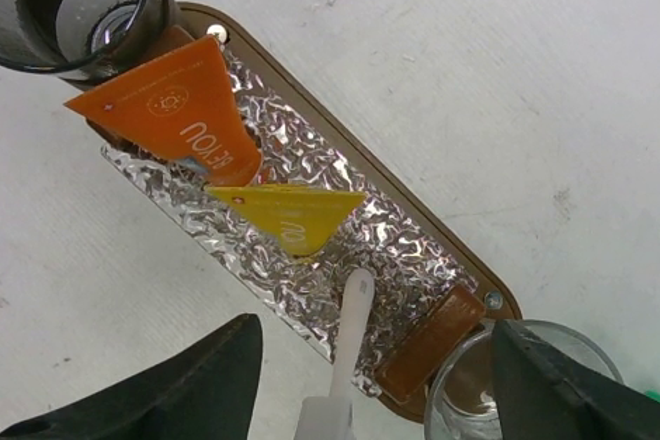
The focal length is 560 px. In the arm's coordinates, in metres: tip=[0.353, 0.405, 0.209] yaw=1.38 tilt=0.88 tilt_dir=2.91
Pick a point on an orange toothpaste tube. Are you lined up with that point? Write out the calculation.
Orange toothpaste tube: pixel (170, 104)
Going straight down, the gripper lands at: (366, 305)
Error right in the picture ≈ -0.065 m
Error up in the picture ≈ 0.070 m
Picture right, in the arm's axes = (cos(yaw), sin(yaw)) = (cos(1.38), sin(1.38)) = (0.190, 0.982)
Picture up, in the arm's axes = (-sin(yaw), cos(yaw)) = (-0.982, 0.190)
Move = error right × picture right + error up × picture up = -0.065 × (0.190, 0.982) + 0.070 × (-0.982, 0.190) = (-0.081, -0.051) m
New position = tip + move = (0.353, 0.405) + (-0.081, -0.051) = (0.272, 0.354) m
Length of the move = √((-0.081)² + (-0.051)²) = 0.096 m
Lined up (within 0.02 m)? 0.096 ≥ 0.02, so no
